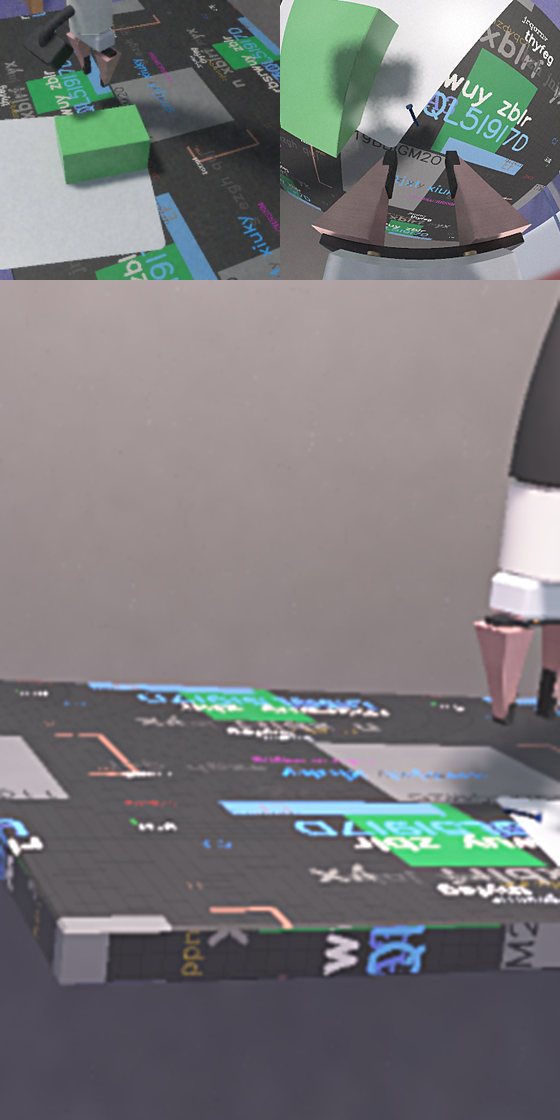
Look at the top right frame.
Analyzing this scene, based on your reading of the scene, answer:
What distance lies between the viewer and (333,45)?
0.064 m

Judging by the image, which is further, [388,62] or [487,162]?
[487,162]

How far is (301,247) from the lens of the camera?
26.4 cm

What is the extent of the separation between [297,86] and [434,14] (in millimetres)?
135

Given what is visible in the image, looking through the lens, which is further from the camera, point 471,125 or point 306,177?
point 306,177

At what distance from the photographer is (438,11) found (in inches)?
3.79

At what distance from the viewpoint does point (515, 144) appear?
179 millimetres

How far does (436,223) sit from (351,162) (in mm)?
265

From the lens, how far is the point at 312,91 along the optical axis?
3.19 inches

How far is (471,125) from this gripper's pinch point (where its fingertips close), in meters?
0.092

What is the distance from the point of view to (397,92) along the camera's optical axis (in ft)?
0.480

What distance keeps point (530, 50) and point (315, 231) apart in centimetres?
68.0

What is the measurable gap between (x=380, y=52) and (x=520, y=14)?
6.05 inches

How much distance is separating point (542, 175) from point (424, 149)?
263 millimetres

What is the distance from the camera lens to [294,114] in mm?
91

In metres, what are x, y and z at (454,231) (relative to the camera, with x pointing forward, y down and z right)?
(0.371, 0.281, 0.105)

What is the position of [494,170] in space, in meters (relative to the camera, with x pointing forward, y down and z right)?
(0.209, 0.049, 0.121)

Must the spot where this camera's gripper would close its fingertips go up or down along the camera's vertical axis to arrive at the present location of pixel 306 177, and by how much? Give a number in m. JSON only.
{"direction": "down", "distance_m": 0.075}

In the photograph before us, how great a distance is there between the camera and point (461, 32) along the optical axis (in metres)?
0.107

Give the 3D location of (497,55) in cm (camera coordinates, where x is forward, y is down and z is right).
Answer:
(11.6, -8.7, 7.9)

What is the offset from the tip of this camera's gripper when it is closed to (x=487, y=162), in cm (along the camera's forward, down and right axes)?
(9.5, 2.1, 10.1)

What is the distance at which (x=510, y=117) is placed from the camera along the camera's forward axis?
0.155 metres

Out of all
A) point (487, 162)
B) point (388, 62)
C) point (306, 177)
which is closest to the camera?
point (388, 62)

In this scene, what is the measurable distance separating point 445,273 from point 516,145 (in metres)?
0.204

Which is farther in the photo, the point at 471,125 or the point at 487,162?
the point at 487,162

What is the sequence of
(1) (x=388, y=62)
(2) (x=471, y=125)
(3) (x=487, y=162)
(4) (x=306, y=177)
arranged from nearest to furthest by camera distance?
(1) (x=388, y=62), (2) (x=471, y=125), (3) (x=487, y=162), (4) (x=306, y=177)

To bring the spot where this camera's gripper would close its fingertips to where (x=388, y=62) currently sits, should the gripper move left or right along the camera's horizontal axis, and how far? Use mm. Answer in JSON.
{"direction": "left", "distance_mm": 33}
